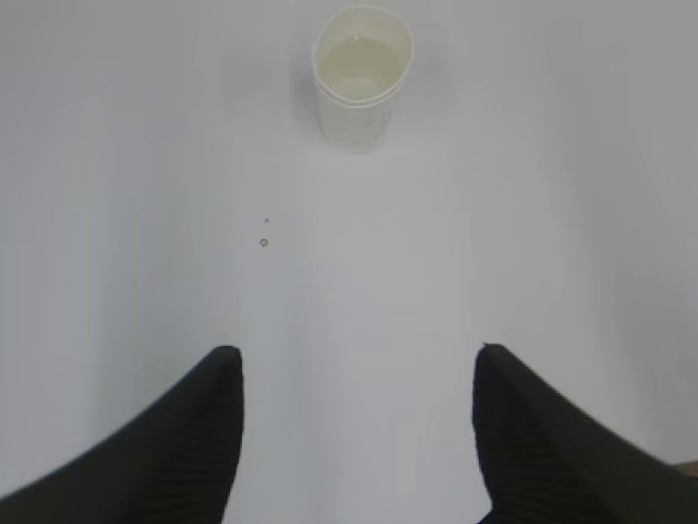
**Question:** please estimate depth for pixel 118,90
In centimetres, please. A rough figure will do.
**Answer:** ~44 cm

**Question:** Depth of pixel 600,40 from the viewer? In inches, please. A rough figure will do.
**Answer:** ~19 in

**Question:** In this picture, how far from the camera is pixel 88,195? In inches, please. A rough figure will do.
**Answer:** ~16 in

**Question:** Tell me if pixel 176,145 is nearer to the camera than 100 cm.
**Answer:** Yes

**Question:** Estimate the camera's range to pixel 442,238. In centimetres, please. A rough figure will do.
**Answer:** ~41 cm

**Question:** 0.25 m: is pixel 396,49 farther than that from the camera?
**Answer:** Yes

